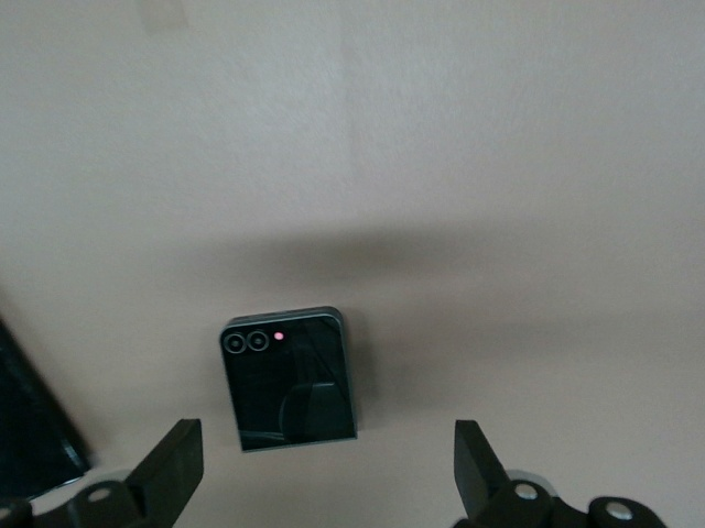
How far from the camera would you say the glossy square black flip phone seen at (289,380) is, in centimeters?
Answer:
~25.1 centimeters
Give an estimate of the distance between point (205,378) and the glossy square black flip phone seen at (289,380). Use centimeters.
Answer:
~5.7 centimeters
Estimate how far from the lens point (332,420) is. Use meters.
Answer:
~0.257 meters
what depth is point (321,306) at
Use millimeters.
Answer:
~257 millimeters
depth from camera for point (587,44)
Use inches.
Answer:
~8.9 inches
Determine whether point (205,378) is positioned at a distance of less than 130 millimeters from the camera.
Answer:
no
